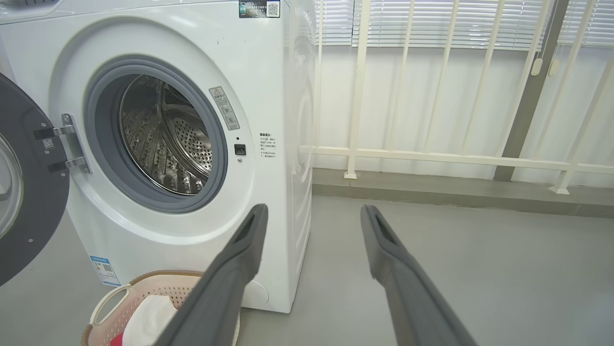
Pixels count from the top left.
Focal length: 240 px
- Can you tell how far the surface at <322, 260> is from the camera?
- 900 millimeters
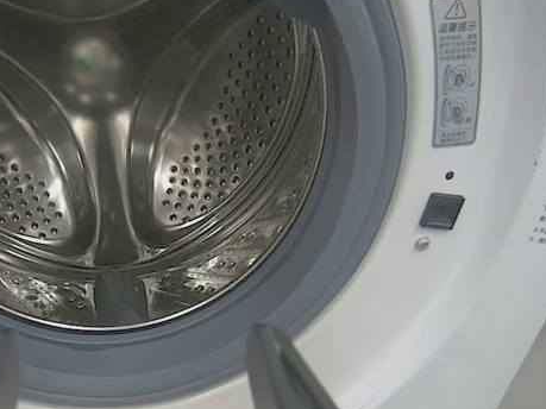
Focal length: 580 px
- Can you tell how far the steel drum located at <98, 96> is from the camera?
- 669 millimeters
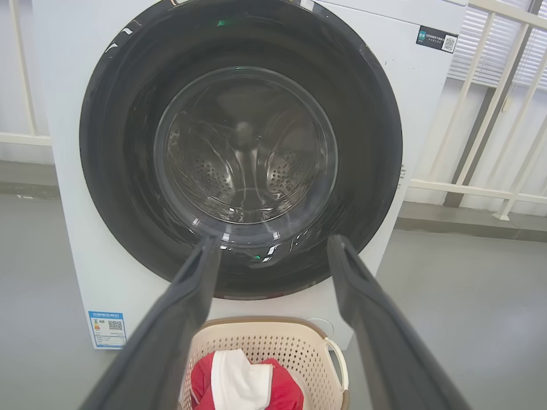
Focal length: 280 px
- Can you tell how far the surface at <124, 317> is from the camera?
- 579 millimeters
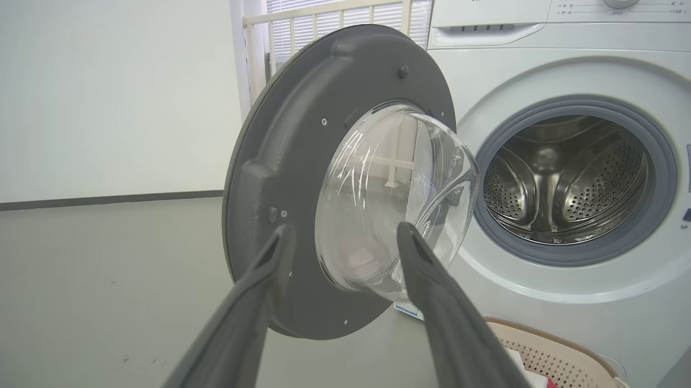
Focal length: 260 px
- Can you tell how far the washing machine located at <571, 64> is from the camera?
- 446 millimeters
